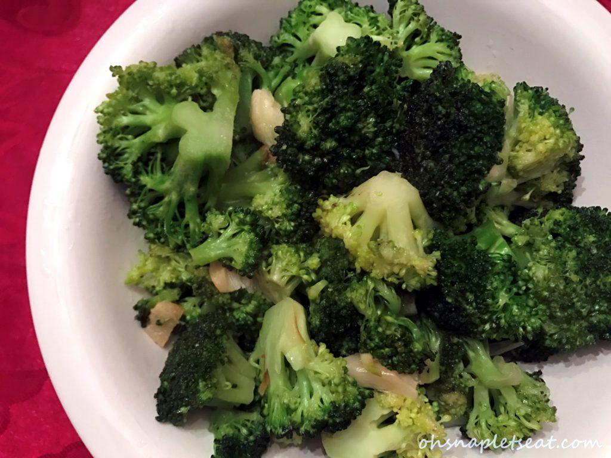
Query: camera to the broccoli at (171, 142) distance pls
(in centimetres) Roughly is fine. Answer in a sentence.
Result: The estimated depth of the broccoli at (171, 142) from the camera is 27 cm.
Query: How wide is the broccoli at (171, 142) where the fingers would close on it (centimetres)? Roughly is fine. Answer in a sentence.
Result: The real-world width of the broccoli at (171, 142) is close to 5 cm.
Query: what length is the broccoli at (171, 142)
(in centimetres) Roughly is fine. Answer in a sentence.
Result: Based on the photo, the length of the broccoli at (171, 142) is estimated at 7 cm.
